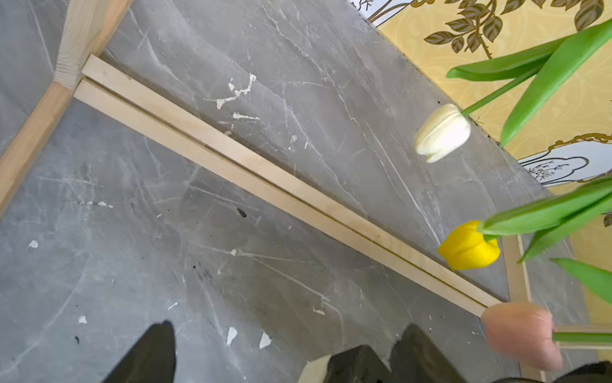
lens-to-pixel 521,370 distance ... 0.513 metres
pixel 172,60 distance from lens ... 0.288 metres
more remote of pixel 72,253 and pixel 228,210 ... pixel 228,210
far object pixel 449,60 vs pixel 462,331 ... pixel 449,60
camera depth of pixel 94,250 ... 0.220 metres
